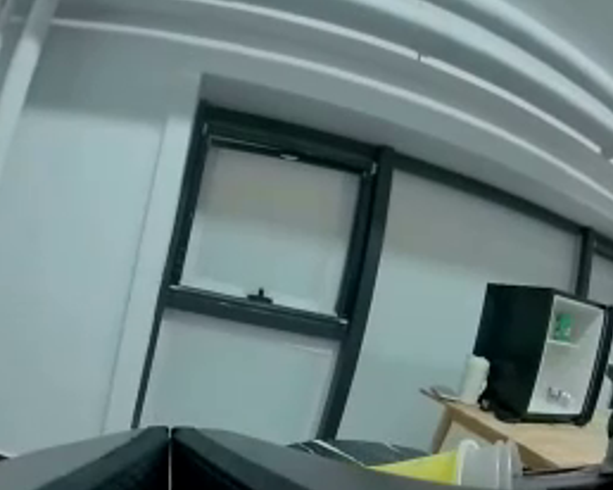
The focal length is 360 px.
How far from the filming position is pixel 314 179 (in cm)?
179.3

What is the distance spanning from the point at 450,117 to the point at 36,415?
216.0 cm

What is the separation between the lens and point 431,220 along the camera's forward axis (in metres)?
1.984

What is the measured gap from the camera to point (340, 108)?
1506 mm

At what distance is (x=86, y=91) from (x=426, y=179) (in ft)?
5.528

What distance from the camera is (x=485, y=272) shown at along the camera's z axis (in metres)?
2.110

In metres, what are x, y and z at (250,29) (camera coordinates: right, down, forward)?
(-0.176, -0.890, 1.383)

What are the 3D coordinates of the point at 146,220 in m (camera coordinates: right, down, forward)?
(-0.566, -0.095, 1.207)

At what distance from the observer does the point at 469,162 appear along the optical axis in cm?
185.1

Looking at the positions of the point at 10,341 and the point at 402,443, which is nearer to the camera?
the point at 10,341

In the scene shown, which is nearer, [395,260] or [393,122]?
[393,122]

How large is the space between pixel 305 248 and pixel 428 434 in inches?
49.15

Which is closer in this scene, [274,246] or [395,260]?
[274,246]

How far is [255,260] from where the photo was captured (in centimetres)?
168.6

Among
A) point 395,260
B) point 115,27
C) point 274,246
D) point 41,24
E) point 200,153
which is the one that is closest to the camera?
point 41,24

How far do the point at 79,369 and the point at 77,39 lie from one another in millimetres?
1344

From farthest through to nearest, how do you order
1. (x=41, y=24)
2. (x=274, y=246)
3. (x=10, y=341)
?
1. (x=274, y=246)
2. (x=10, y=341)
3. (x=41, y=24)

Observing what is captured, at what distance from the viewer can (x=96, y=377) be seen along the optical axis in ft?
3.672

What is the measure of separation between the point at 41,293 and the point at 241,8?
1339 millimetres

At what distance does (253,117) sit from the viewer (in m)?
1.648

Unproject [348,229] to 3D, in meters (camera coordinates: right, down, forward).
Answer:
(0.205, -0.075, 1.854)

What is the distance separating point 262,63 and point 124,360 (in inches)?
50.60

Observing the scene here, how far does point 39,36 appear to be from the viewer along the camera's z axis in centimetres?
92.7
